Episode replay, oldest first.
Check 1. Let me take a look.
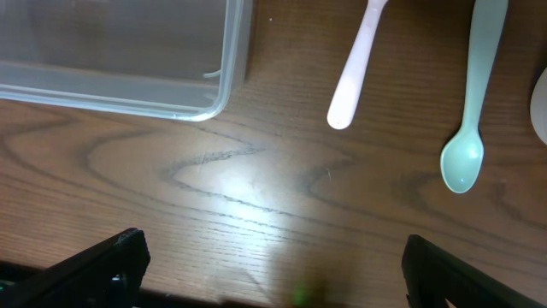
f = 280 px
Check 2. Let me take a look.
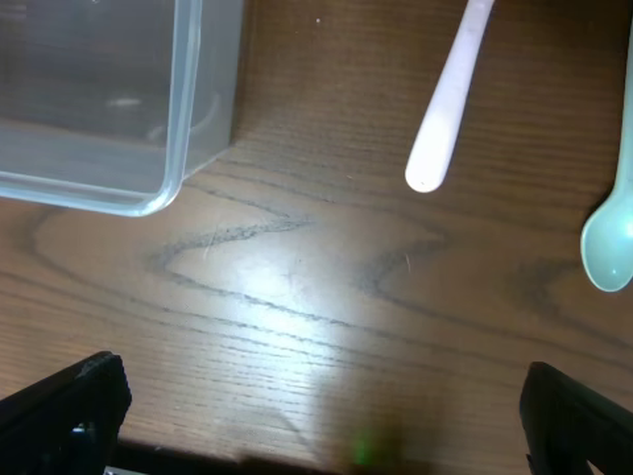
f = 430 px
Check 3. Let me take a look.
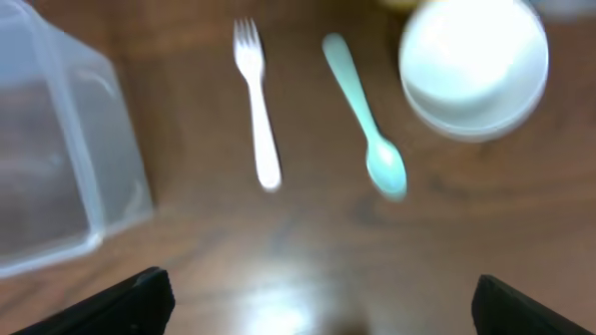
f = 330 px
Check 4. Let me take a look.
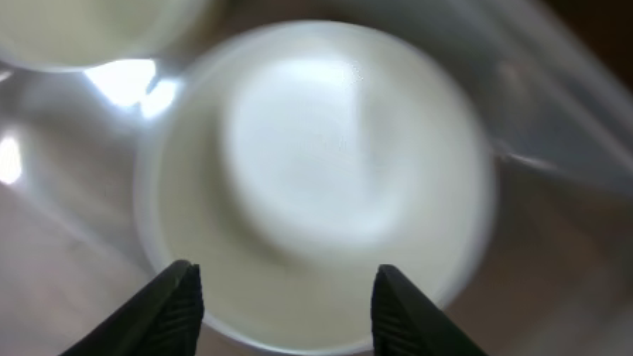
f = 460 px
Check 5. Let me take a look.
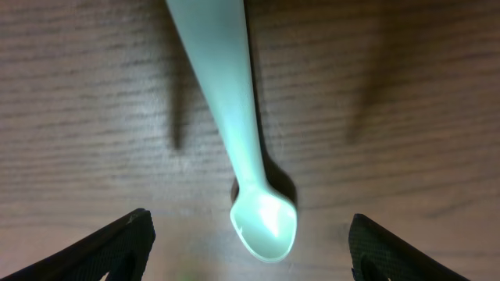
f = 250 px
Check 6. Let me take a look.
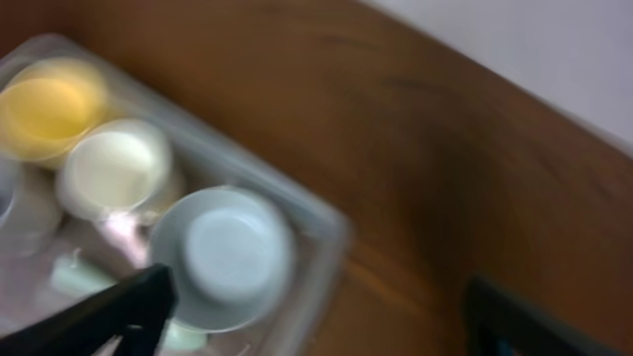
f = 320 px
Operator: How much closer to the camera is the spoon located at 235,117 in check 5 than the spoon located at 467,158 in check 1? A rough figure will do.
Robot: 141 millimeters
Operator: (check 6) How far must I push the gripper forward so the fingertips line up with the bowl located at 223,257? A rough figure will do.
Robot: 187 millimeters
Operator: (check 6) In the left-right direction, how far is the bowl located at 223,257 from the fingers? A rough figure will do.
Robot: 92 millimeters to the left
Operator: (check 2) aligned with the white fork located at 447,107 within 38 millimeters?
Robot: no
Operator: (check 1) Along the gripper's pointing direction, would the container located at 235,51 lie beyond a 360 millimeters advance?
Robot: no
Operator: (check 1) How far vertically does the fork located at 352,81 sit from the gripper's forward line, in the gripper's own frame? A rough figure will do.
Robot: 29 millimeters up
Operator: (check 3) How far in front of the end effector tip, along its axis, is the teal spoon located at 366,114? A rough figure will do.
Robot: 230 millimeters
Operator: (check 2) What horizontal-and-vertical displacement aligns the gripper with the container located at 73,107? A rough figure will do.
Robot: 148 millimeters to the left; 35 millimeters up
